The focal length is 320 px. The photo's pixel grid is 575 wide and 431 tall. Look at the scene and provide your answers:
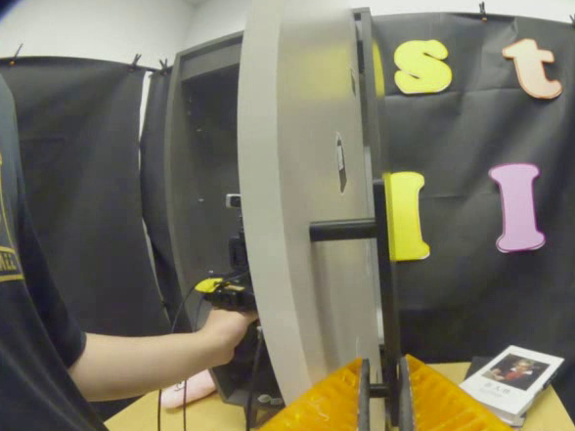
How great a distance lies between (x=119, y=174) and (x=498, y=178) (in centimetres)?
98.3

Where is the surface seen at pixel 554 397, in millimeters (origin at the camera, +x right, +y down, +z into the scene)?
(531, 444, 369)

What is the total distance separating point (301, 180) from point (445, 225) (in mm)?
743

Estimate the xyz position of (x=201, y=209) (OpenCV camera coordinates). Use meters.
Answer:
(-0.169, -0.015, 0.599)

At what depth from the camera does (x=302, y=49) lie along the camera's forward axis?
0.493 ft

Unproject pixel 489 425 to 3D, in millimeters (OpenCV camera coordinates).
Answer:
(56, 74, 60)

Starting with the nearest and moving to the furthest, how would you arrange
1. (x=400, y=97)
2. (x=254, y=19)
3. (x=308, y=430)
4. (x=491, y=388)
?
(x=308, y=430)
(x=254, y=19)
(x=491, y=388)
(x=400, y=97)

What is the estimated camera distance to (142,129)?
79.5 cm

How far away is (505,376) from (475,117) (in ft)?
2.61

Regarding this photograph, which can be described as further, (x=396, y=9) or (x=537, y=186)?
(x=396, y=9)

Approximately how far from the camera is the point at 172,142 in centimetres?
54.1

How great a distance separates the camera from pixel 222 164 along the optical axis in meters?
0.61

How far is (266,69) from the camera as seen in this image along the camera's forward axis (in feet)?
0.39

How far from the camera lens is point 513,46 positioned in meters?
0.69

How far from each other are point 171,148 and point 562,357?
45.90 inches

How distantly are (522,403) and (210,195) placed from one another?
2.395 ft

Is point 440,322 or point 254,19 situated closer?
point 254,19

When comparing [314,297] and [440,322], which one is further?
[440,322]

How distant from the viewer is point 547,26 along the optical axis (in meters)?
0.62

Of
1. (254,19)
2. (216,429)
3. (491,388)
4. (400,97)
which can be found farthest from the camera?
(400,97)

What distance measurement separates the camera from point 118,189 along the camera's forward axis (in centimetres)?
68.4

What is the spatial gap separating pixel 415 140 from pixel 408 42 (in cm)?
43.2

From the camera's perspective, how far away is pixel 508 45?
0.70 meters
